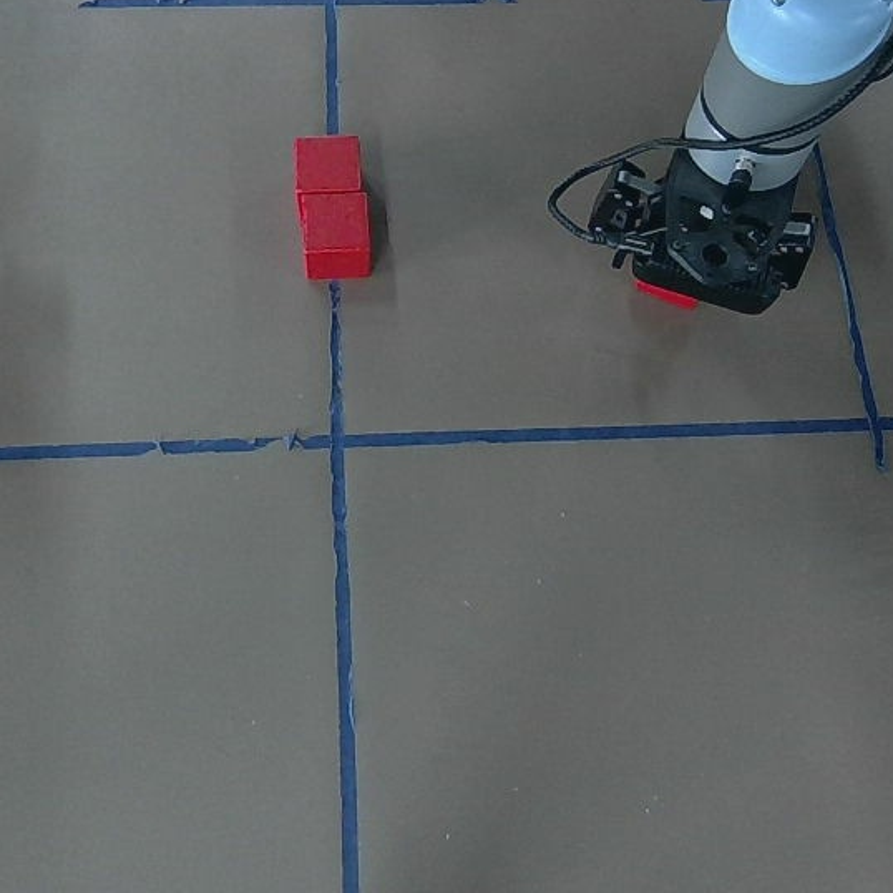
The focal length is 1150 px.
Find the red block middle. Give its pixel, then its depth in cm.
(337, 229), 84.8 cm
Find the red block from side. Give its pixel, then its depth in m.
(322, 163), 0.872 m
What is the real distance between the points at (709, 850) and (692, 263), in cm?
38.0
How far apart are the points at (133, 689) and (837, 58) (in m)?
0.581
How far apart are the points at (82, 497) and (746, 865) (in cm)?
50.5
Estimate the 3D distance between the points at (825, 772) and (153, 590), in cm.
46.5
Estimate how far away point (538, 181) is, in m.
0.930
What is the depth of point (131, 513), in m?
0.808
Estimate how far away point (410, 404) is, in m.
0.847
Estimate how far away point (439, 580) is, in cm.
79.9
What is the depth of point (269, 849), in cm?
72.7
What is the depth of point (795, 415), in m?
0.858
